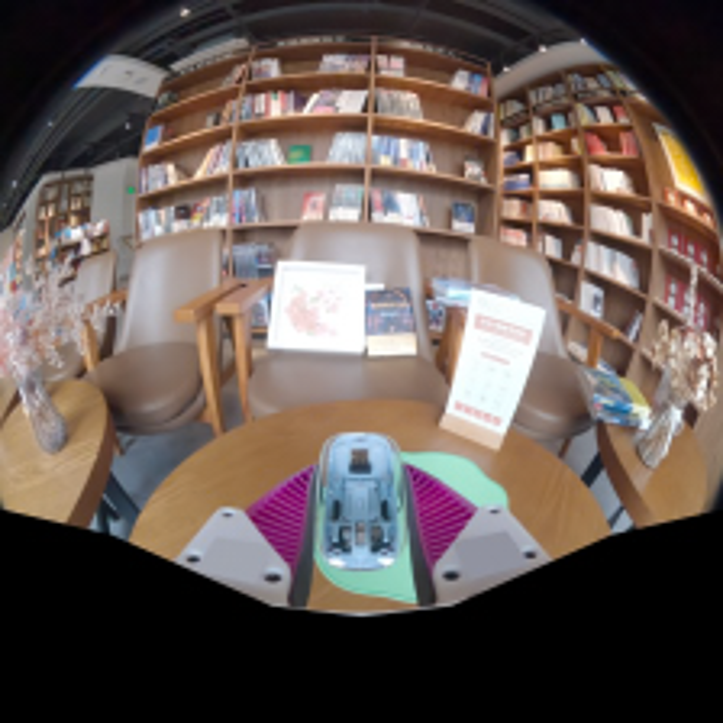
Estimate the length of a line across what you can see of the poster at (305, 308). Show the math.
Physical size ≈ 28.6 cm
Edge pixels: (272, 308), (363, 308)
Size in the image = 363 - 272 = 91 px
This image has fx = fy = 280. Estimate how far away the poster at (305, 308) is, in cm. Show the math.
Depth = focal length × physical size / size in the image = 280 × 28.6 / 91 = 88.0 cm
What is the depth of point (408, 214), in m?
1.626
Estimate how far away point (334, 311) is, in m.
0.874
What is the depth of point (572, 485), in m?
0.295
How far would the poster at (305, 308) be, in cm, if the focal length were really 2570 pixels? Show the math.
Depth = focal length × physical size / size in the image = 2570 × 28.6 / 91 = 807.7 cm
